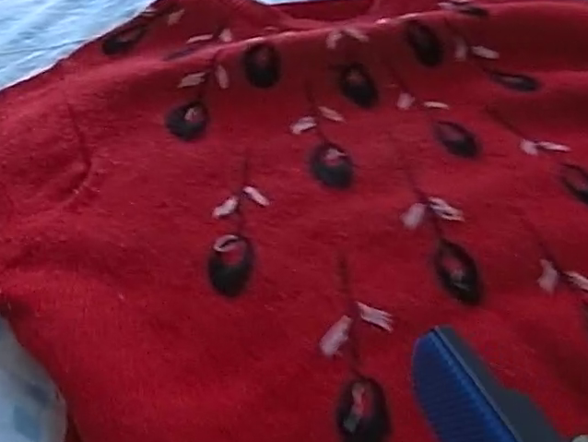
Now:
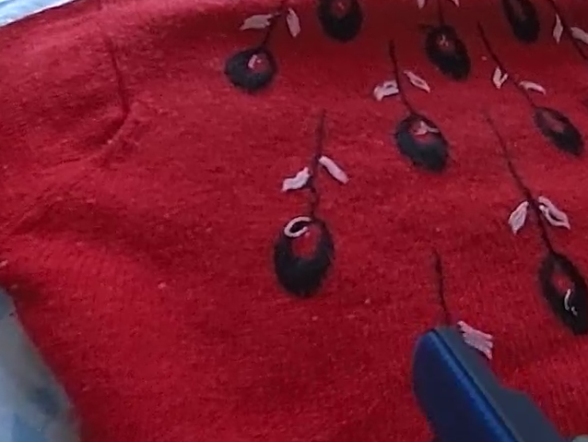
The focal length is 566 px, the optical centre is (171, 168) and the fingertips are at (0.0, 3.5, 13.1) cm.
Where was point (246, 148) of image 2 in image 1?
[185, 186]
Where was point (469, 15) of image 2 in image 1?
[376, 50]
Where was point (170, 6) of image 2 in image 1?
[120, 73]
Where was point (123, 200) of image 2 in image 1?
[89, 235]
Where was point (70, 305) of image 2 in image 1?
[51, 316]
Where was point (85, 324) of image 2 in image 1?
[63, 327]
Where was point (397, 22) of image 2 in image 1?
[312, 65]
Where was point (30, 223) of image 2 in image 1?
[17, 260]
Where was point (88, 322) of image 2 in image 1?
[65, 326]
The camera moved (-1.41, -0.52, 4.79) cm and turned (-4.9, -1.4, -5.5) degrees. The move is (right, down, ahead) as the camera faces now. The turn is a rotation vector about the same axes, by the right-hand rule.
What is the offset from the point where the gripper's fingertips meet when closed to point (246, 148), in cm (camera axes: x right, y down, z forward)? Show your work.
In image 1: (185, 186)
Lens distortion: small
Corrected for the turn = (185, 186) rotated by (4.9, 1.4, 5.5) degrees = (199, 140)
Parallax in x = 199 − 246 = -47 px
Pixels from centre = 199 − 171 = 28 px
Depth = (focal length × move right − pixels from centre × move ahead) ÷ parallax = (566 × (-1.41) − 28 × 4.79) ÷ (-47) = (-798.06 − 134.12) ÷ (-47) = -932.18 ÷ (-47) = 19.8 cm
Right of the camera = (x − centre x) × depth ÷ focal length = (246 − 171) × 19.8 ÷ 566 = 2.6 cm
Down from the camera = (y − centre y) × depth ÷ focal length = (148 − 168) × 19.8 ÷ 566 = -0.7 cm
From the fingertips = (right, down, depth) − fingertips = (2.6, -0.7, 19.8) − (0.0, 3.5, 13.1) = (2.6, -4.2, 6.7) cm
Would the fingertips close on that exact spot? no
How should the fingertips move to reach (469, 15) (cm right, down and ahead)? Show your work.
In image 1: (376, 50)
Lens distortion: too large to triangulate
Estimated depth ≈ 22.7 cm
Right of the camera ≈ 13.7 cm
Down from the camera ≈ -7.1 cm
From the fingertips = (right, down, depth) − fingertips = (13.7, -7.1, 22.7) − (0.0, 3.5, 13.1) = (13.7, -10.6, 9.6) cm
Would the fingertips close on that exact spot? no
